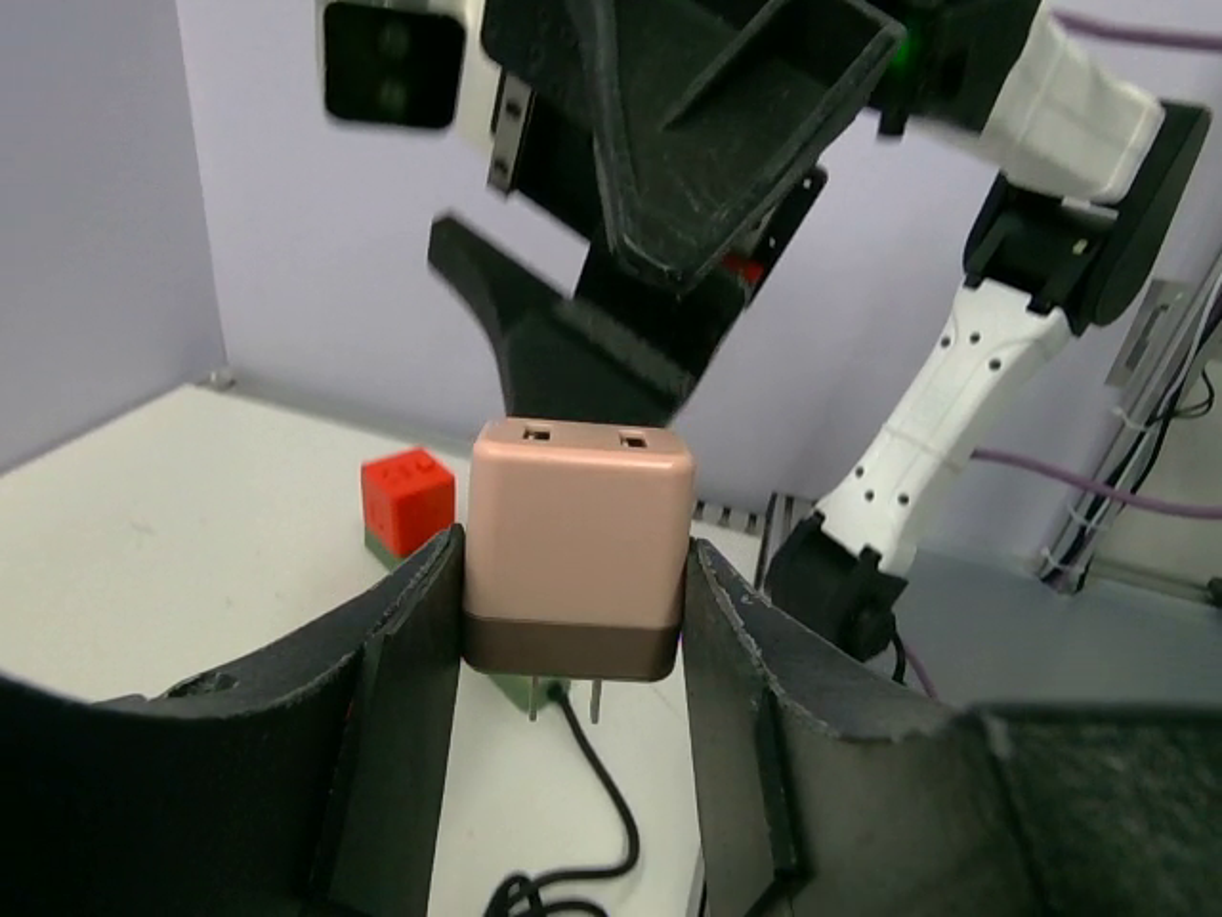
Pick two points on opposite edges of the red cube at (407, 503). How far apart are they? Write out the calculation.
Real size ~ 7.9 cm
Edges: (365, 517), (452, 489)
Size in the image = sqrt((452 - 365)**2 + (517 - 489)**2) = 91 px
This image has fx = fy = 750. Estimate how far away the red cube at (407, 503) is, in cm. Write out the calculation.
Distance = focal length * real size / size in the image = 750 * 7.9 / 91 = 65.1 cm
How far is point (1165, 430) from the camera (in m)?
0.650
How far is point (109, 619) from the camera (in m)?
0.562
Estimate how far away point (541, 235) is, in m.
0.771
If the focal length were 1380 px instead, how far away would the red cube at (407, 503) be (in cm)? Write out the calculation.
Distance = focal length * real size / size in the image = 1380 * 7.9 / 91 = 119.8 cm
